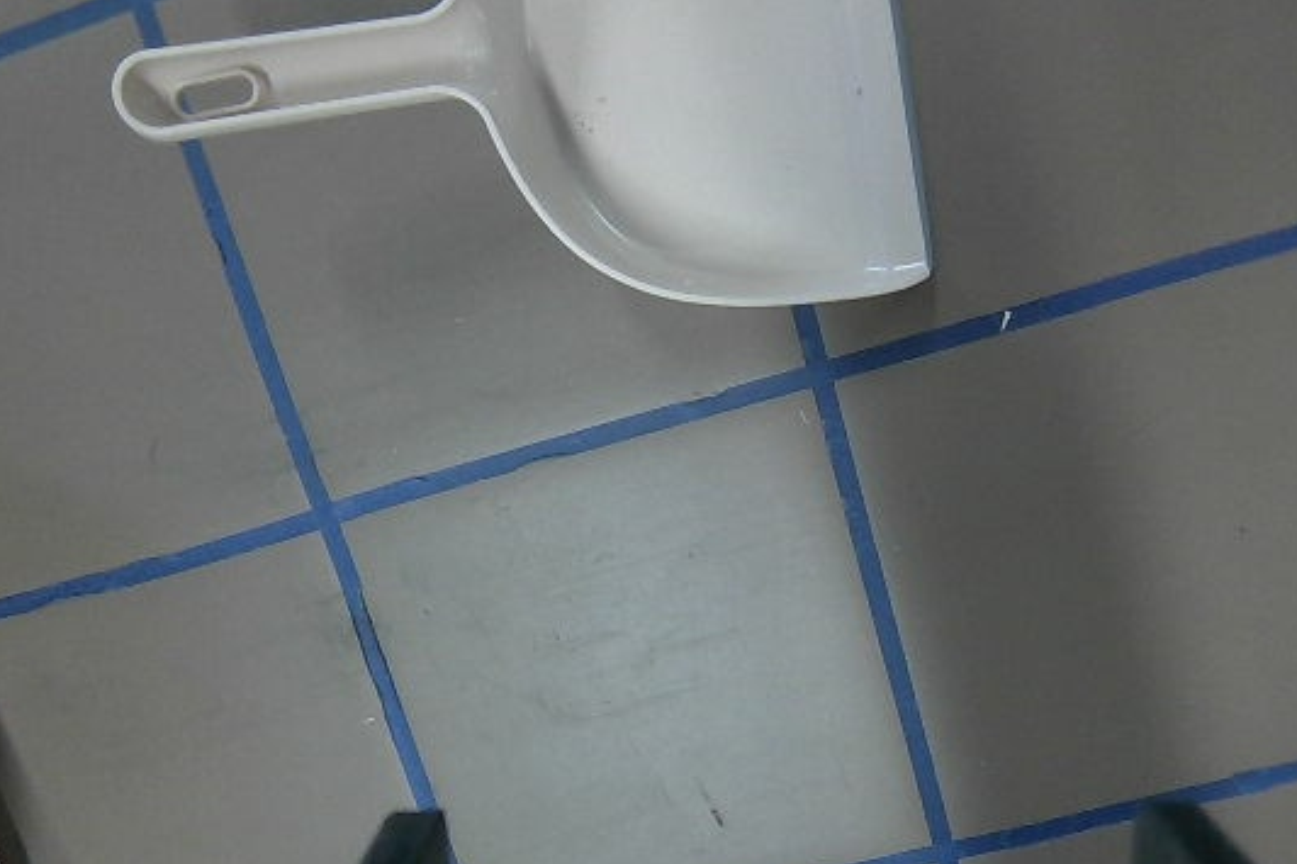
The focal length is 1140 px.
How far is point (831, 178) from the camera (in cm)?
47.9
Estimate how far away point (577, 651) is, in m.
0.54
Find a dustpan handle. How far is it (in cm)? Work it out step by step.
Pixel: (227, 86)
Opposite edges: (114, 103), (487, 43)
Size in the image = sqrt((487 - 114)^2 + (103 - 43)^2) = 378 px
Real size: about 13.3 cm
Distance = focal length * real size / size in the image = 1140 * 13.3 / 378 = 40.1 cm
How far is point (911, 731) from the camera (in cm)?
53.3
